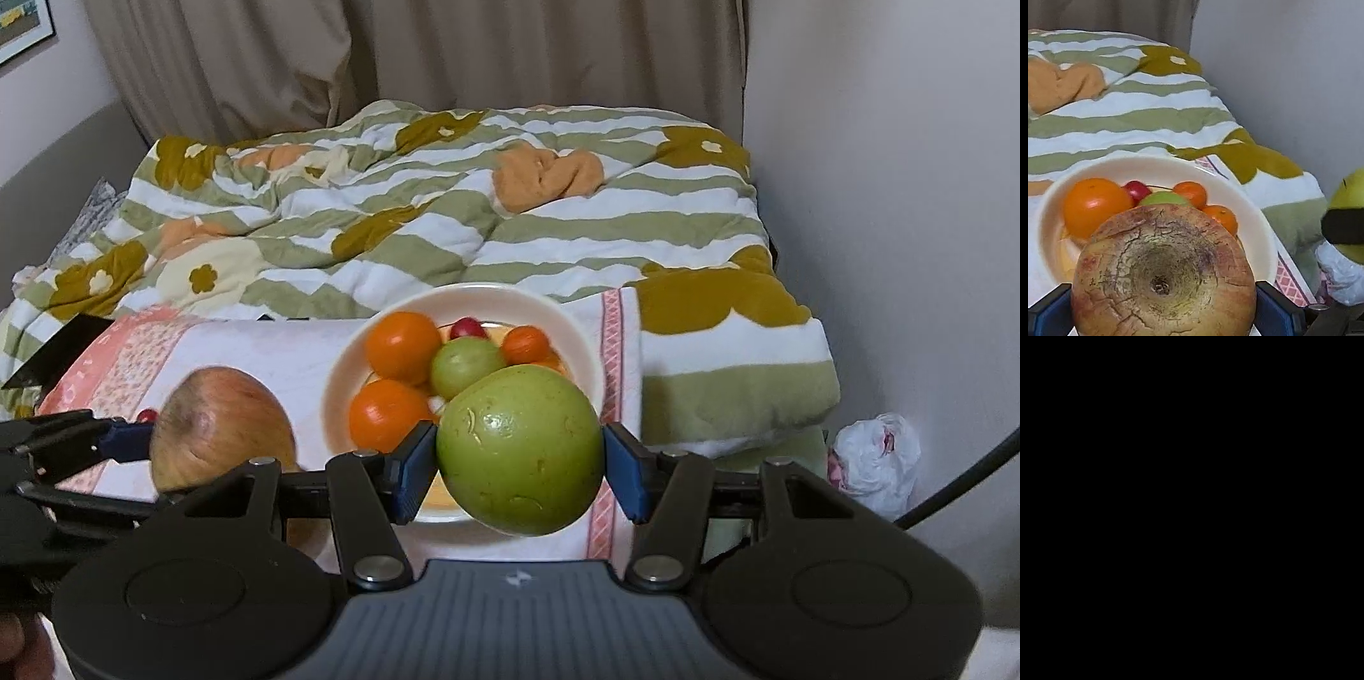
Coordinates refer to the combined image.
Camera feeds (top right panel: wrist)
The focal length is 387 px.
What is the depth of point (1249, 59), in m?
1.056
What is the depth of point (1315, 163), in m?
0.885
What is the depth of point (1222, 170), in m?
0.454
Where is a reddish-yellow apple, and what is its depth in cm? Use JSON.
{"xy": [1163, 298], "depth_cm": 12.0}
